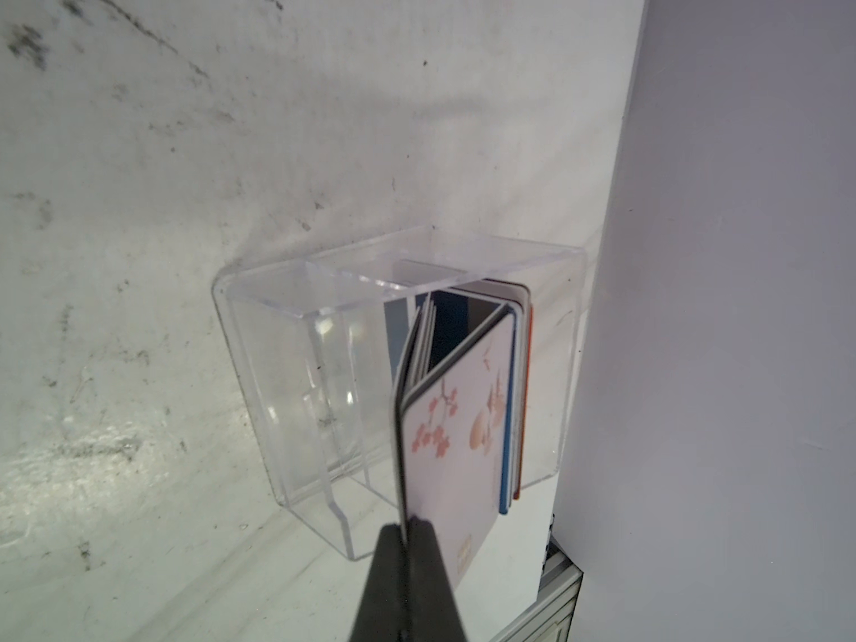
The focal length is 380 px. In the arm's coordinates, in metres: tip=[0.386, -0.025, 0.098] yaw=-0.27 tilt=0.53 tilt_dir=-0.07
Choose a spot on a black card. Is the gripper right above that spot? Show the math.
Black card: pixel (399, 445)
Spot straight below the gripper: (305, 387)
Gap right in the picture ≈ -0.002 m
Gap up in the picture ≈ 0.029 m, after correcting for the viewing angle (in raw pixels, the point is below the landing spot)
Picture right, in the arm's axes = (cos(yaw), sin(yaw)) = (cos(-0.27), sin(-0.27)) = (0.964, -0.267)
Picture up, in the arm's axes = (-sin(yaw), cos(yaw)) = (0.267, 0.964)
Move = gap right × picture right + gap up × picture up = -0.002 × (0.964, -0.267) + 0.029 × (0.267, 0.964) = (0.006, 0.028) m
Goal = tip + move = (0.386, -0.025) + (0.006, 0.028) = (0.392, 0.003) m
Length of the move = √(0.006² + 0.028²) = 0.029 m
Lined up (within 0.02 m)? 0.029 ≥ 0.02, so no
